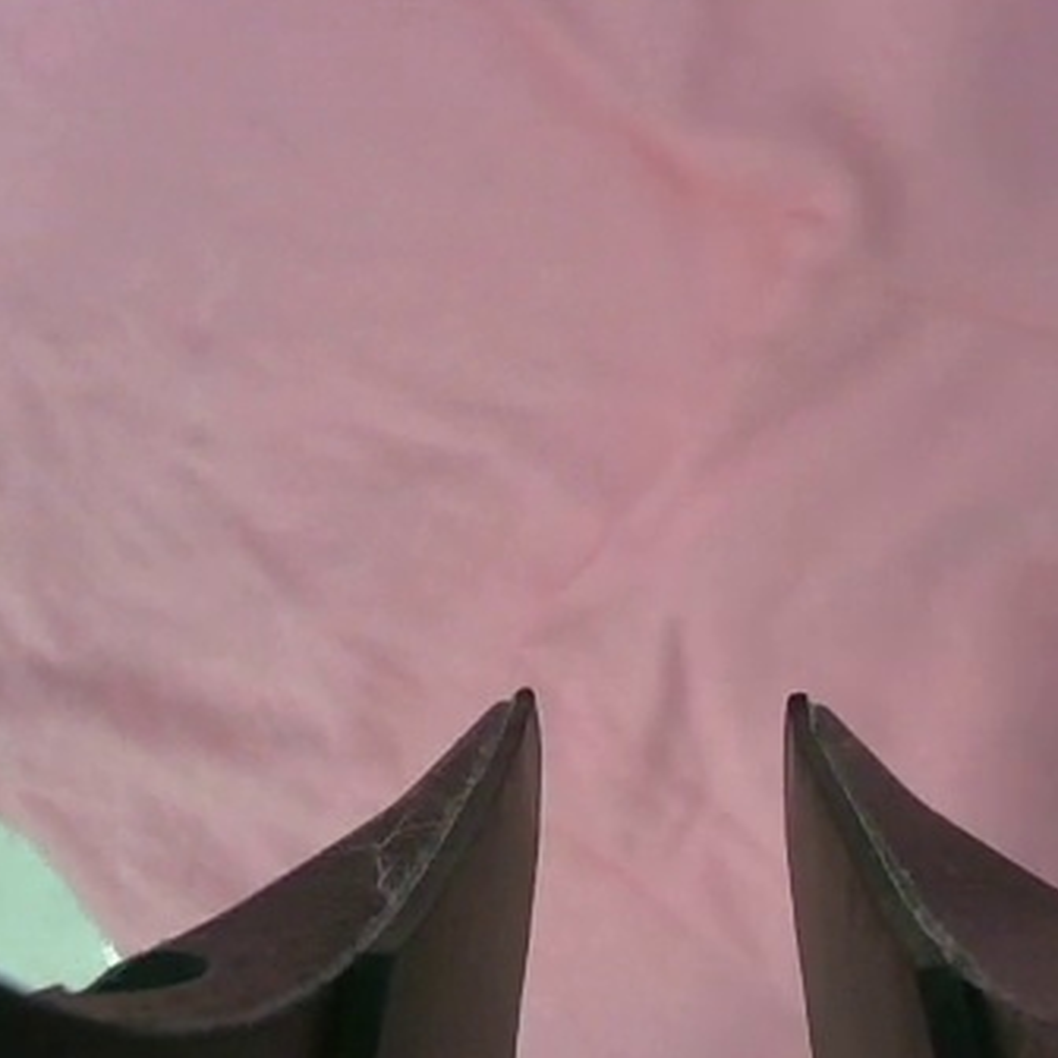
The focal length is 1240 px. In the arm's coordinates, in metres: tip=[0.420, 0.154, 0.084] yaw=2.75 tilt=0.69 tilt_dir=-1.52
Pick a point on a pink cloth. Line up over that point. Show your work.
Pink cloth: pixel (1046, 284)
Where the gripper would land: (798, 586)
Gap right in the image ≈ 0.039 m
Gap up in the image ≈ 0.052 m
Image right, in the arm's axes = (cos(yaw), sin(yaw)) = (cos(2.75), sin(2.75)) = (-0.924, 0.382)
Image up, in the arm's axes = (-sin(yaw), cos(yaw)) = (-0.382, -0.924)
Move = gap right * image right + gap up * image up = 0.039 * (-0.924, 0.382) + 0.052 * (-0.382, -0.924) = (-0.056, -0.033) m
Goal = tip + move = (0.420, 0.154) + (-0.056, -0.033) = (0.364, 0.121) m
Distance to move = sqrt((-0.056)^2 + (-0.033)^2) = 0.065 m
Lined up to begin with (within 0.02 m)? 0.065 >= 0.02, so no
